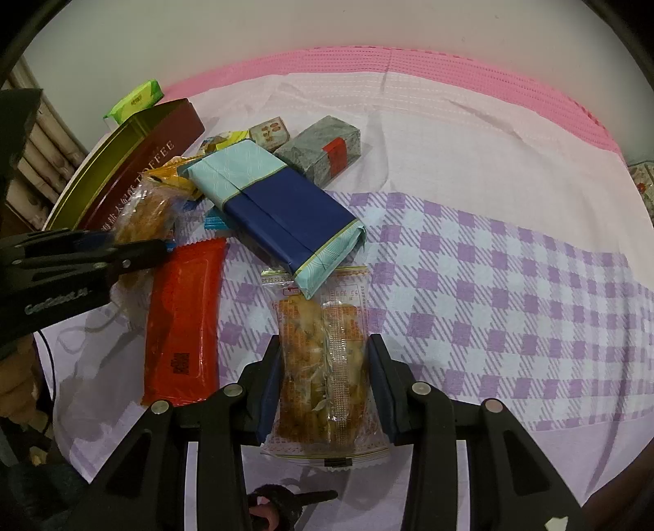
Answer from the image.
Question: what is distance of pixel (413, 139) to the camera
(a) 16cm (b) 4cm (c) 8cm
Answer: a

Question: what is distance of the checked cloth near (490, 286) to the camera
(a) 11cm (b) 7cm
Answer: a

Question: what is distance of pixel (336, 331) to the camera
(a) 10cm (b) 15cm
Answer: a

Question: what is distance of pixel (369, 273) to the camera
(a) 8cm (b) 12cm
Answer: b

